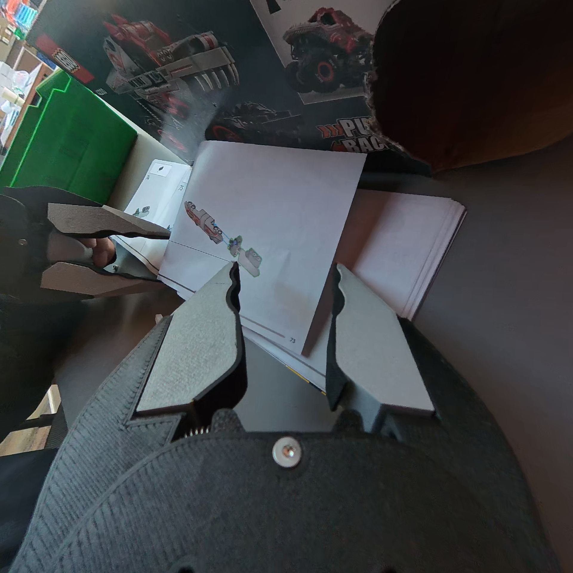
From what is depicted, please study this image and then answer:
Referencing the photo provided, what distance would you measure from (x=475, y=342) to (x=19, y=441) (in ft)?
7.81

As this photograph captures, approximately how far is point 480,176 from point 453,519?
150 millimetres

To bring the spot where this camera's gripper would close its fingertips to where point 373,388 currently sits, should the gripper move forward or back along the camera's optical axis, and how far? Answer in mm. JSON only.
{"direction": "back", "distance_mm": 86}

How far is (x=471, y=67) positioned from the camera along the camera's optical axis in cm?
13.0

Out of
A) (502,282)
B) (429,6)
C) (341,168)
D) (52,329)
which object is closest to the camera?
(429,6)

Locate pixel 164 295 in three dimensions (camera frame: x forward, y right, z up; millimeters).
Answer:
(255, -130, -9)

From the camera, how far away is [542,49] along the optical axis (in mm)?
113

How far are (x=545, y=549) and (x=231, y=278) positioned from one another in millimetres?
113

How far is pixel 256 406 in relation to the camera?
0.543ft

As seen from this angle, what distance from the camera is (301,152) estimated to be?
0.16m

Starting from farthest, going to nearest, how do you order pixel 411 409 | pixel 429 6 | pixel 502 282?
pixel 502 282
pixel 429 6
pixel 411 409

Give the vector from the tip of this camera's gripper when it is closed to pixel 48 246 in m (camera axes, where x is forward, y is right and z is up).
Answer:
(0.062, -0.213, 0.022)

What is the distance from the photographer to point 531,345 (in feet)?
0.34

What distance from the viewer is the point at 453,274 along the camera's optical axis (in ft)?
0.41

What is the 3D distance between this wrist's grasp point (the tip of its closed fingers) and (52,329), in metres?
0.41

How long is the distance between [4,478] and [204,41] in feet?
1.62

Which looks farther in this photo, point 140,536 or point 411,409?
point 411,409

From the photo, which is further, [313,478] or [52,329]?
[52,329]

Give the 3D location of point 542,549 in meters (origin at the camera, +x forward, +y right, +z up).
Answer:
(0.041, 0.044, -0.045)

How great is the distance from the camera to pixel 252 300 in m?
0.18

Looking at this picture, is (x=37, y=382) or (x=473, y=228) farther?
(x=37, y=382)

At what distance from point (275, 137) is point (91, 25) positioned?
112mm

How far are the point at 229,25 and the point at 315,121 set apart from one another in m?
0.06

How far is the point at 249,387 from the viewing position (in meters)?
0.17

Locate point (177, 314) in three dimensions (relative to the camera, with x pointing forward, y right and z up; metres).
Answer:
(0.092, -0.042, -0.011)

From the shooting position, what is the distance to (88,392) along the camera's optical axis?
290mm

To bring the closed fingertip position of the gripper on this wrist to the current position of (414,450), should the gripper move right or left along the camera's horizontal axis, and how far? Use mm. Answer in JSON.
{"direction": "right", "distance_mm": 27}
